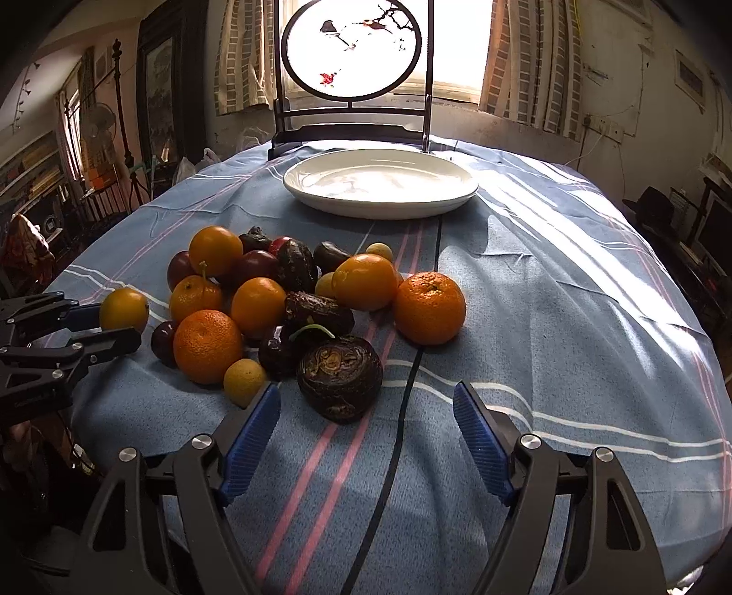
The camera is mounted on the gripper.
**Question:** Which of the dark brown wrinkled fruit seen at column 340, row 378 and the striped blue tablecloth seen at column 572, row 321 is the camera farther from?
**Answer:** the striped blue tablecloth

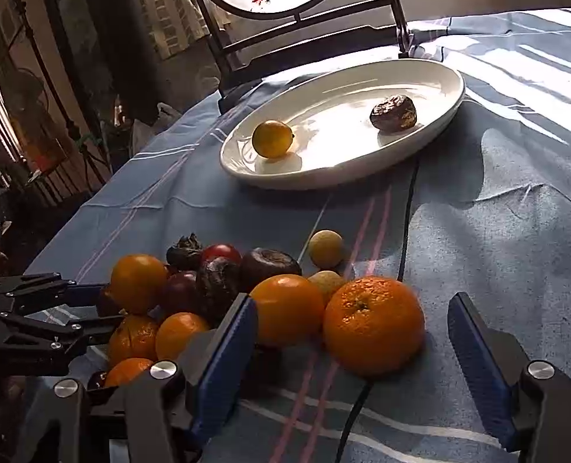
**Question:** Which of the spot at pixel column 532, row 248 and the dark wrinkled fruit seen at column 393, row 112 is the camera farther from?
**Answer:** the dark wrinkled fruit seen at column 393, row 112

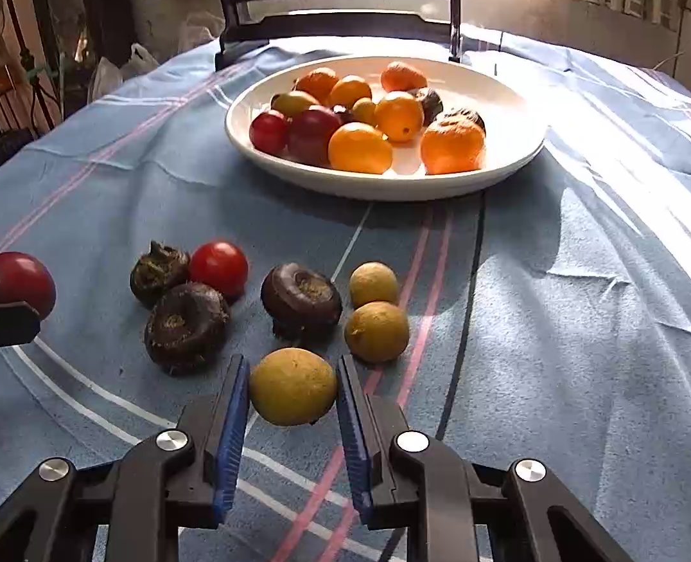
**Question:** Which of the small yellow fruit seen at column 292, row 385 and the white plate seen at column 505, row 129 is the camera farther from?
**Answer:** the white plate

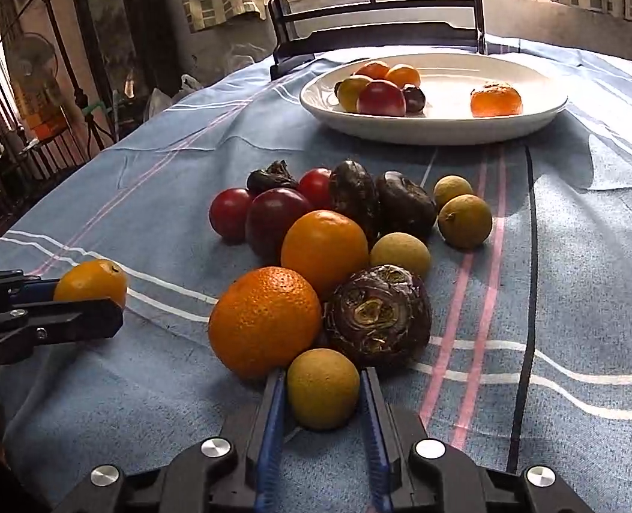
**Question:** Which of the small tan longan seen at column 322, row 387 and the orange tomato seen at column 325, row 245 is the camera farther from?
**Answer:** the orange tomato

